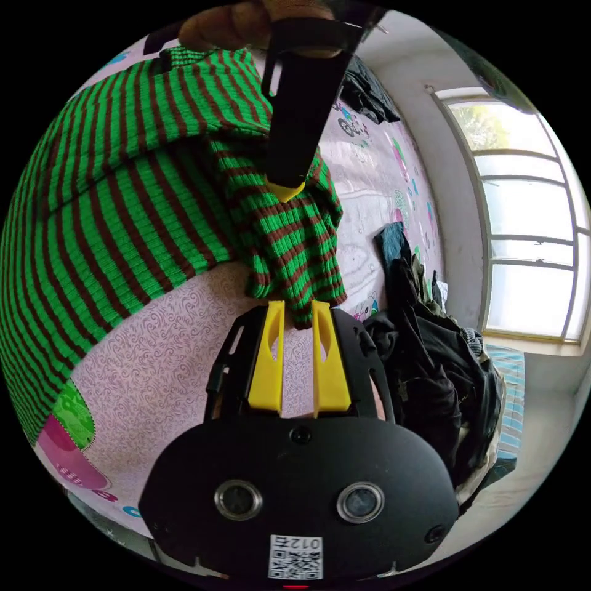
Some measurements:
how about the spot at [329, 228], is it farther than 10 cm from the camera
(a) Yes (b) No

a

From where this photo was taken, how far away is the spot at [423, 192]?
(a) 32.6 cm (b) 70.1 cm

b

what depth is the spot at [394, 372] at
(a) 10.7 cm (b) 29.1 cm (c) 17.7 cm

b

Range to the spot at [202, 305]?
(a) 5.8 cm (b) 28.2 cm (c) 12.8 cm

c

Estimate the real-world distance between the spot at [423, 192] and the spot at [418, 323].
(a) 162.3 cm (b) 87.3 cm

b

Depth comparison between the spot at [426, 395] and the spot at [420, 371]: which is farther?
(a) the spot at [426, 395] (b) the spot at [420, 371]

b

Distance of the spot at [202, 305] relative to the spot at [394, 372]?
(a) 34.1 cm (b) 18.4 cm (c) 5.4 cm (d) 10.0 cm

a

